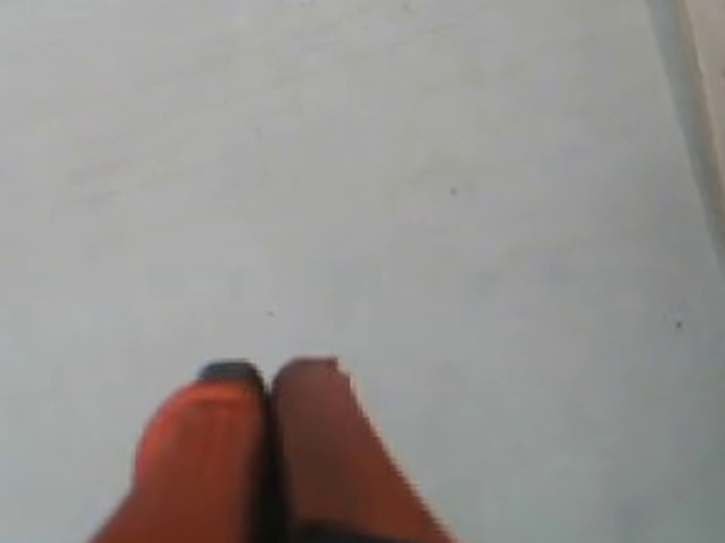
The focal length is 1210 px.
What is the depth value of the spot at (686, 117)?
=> It's about 29.7 centimeters away.
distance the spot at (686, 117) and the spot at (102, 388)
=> I get 15.1 centimeters.
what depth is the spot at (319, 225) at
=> The camera is 27.9 centimeters from the spot at (319, 225).
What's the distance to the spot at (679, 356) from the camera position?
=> Depth: 29.5 centimeters.
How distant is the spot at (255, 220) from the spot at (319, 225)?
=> Close to 1.5 centimeters.
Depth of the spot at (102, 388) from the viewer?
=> Somewhere near 26.9 centimeters.
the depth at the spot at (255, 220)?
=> Approximately 27.6 centimeters.
